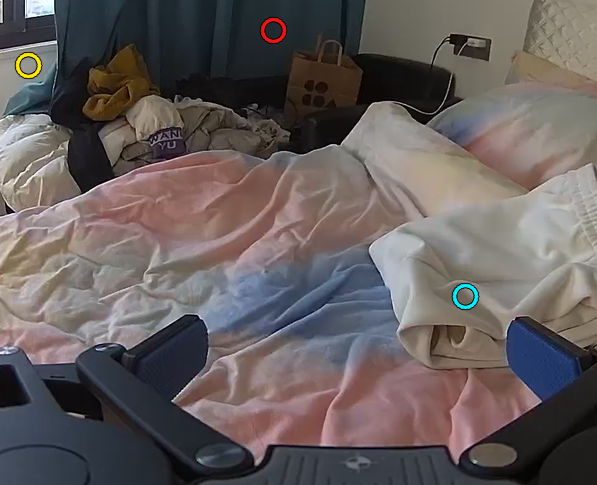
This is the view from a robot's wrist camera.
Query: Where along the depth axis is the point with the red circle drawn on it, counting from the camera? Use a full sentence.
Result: Looking through the camera, the point with the red circle drawn on it is about 1.91 m away.
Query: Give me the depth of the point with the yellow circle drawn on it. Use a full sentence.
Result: The photo places the point with the yellow circle drawn on it at a depth of 1.47 m.
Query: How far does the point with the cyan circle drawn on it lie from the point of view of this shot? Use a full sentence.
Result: In this image, the depth of the point with the cyan circle drawn on it is roughly 0.53 m.
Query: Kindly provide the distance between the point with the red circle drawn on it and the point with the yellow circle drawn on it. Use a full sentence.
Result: The distance of the point with the red circle drawn on it from the point with the yellow circle drawn on it is about 1.07 m.
